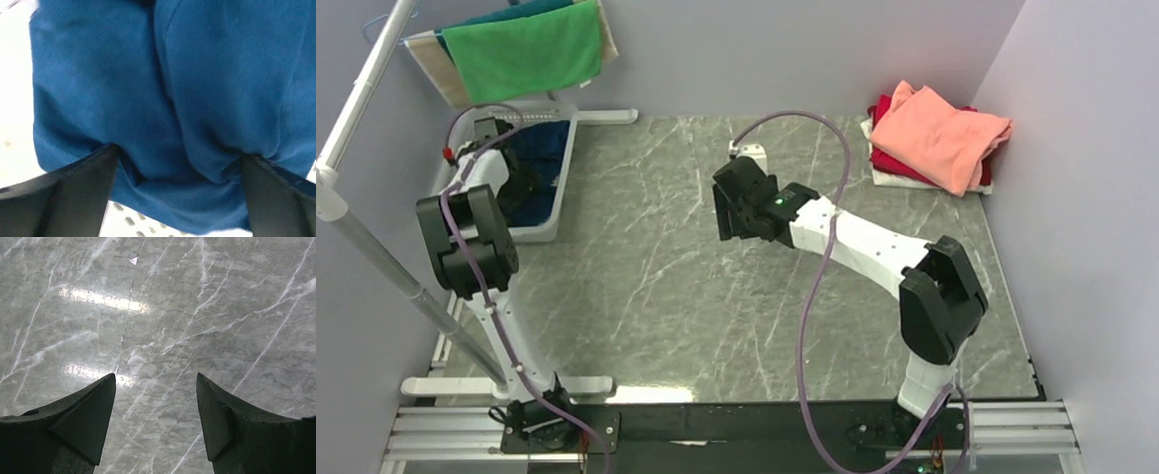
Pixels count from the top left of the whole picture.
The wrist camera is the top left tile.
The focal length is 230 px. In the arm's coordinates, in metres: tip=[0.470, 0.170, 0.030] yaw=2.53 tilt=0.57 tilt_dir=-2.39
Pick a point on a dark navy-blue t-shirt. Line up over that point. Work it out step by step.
Dark navy-blue t-shirt: pixel (223, 67)
Spot straight below the gripper: (177, 150)
Error right in the image ≈ 0.018 m
Error up in the image ≈ 0.054 m
Image right, in the arm's axes = (cos(yaw), sin(yaw)) = (cos(2.53), sin(2.53)) = (-0.819, 0.574)
Image up, in the arm's axes = (-sin(yaw), cos(yaw)) = (-0.574, -0.819)
Move = error right · image right + error up · image up = 0.018 · (-0.819, 0.574) + 0.054 · (-0.574, -0.819) = (-0.046, -0.034) m
Goal = tip + move = (0.470, 0.170) + (-0.046, -0.034) = (0.424, 0.136) m
Distance to move = √((-0.046)² + (-0.034)²) = 0.057 m
Lined up before moving (within 0.02 m)? 0.057 ≥ 0.02, so no
